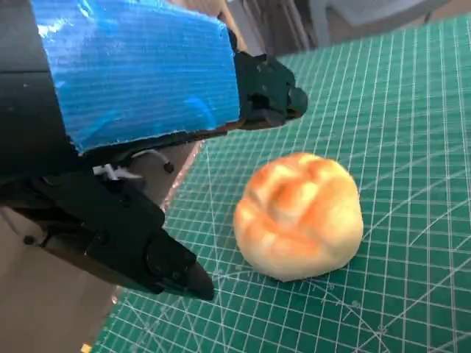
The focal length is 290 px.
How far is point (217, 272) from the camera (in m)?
0.198
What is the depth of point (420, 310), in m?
0.135
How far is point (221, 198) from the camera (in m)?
0.241
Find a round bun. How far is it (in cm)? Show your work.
Pixel: (299, 215)
Endpoints: (233, 227), (360, 206)
Apparent size = sqrt((360 - 233)^2 + (227 - 206)^2) = 129 px
Real size: about 7.2 cm
Distance = focal length * real size / apparent size = 290 * 7.2 / 129 = 16.2 cm
